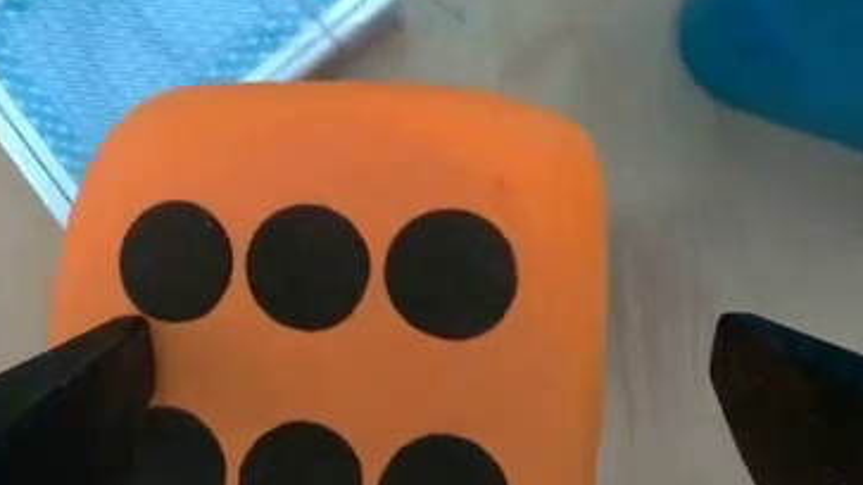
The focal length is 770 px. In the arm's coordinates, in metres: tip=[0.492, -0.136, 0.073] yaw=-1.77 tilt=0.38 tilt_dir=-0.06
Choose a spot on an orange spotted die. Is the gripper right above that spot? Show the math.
Orange spotted die: at (343, 229)
Where the gripper would land: (429, 343)
Gap right in the image ≈ -0.011 m
Gap up in the image ≈ 0.016 m
Image right, in the arm's axes = (cos(yaw), sin(yaw)) = (cos(-1.77), sin(-1.77)) = (-0.198, -0.980)
Image up, in the arm's axes = (-sin(yaw), cos(yaw)) = (0.980, -0.198)
Move = gap right × image right + gap up × image up = -0.011 × (-0.198, -0.980) + 0.016 × (0.980, -0.198) = (0.018, 0.008) m
Target = tip + move = (0.492, -0.136) + (0.018, 0.008) = (0.510, -0.128) m
Distance to move = √(0.018² + 0.008²) = 0.01970 m
Lined up (within 0.02 m)? 0.01970 < 0.02, so yes
